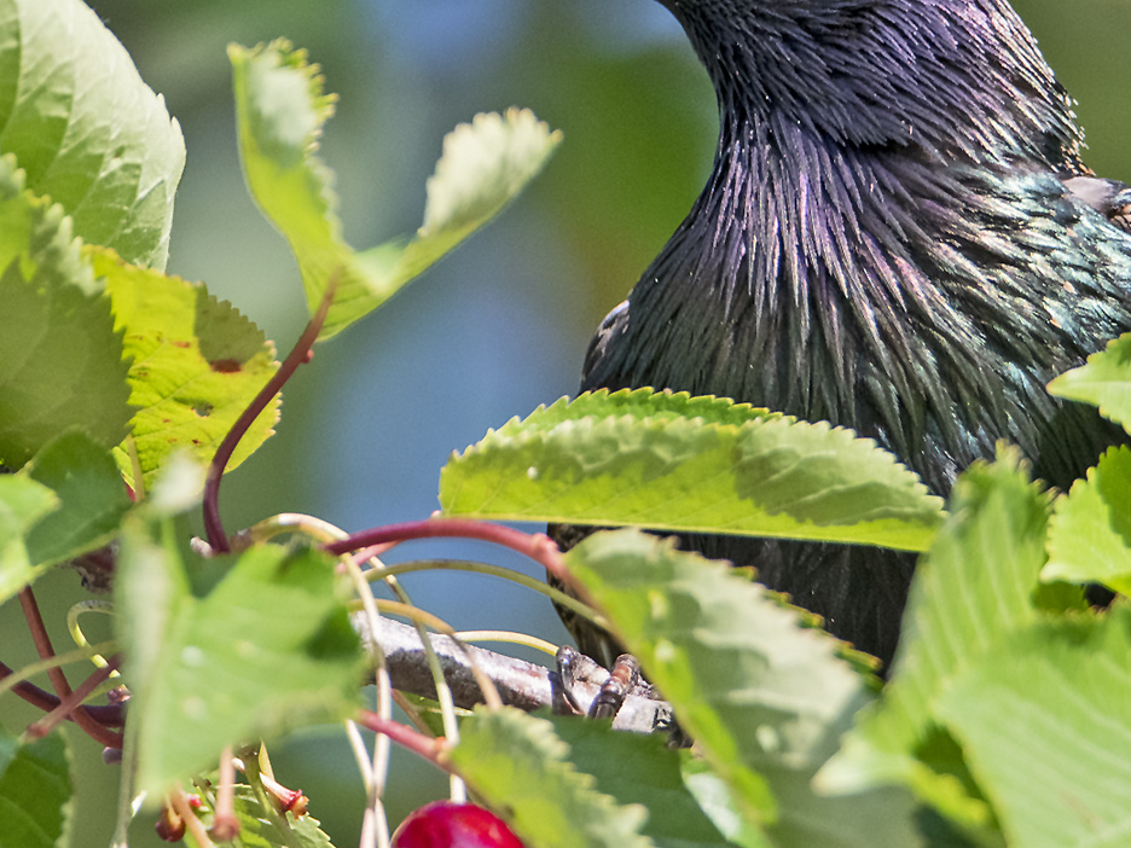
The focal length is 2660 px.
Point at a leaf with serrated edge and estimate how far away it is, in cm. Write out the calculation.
Location: (691, 471)
Edge pixels: (457, 456), (943, 506)
Size in pixels = √((943 − 457)² + (506 − 456)²) = 489 px
Actual size ≈ 5.4 cm
Depth = focal length × actual size / size in pixels = 2660 × 5.4 / 489 = 29.4 cm
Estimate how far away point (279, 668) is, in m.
0.261
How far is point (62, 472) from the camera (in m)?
0.288
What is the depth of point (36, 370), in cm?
30.1
